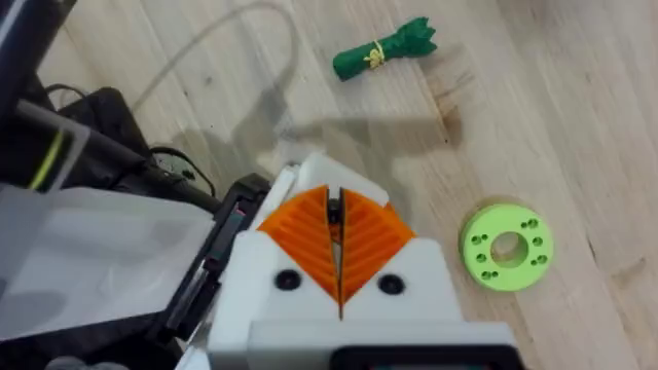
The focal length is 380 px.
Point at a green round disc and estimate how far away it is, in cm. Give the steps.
Pixel: (506, 271)
Opposite edges: (461, 247), (552, 247)
Span in the image = 552 − 461 = 91 px
Real span ≈ 9.0 cm
Distance = focal length × real span ÷ span in the image = 380 × 9.0 ÷ 91 = 37.6 cm
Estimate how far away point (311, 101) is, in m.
0.381
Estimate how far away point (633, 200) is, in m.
0.385
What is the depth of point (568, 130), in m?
0.378
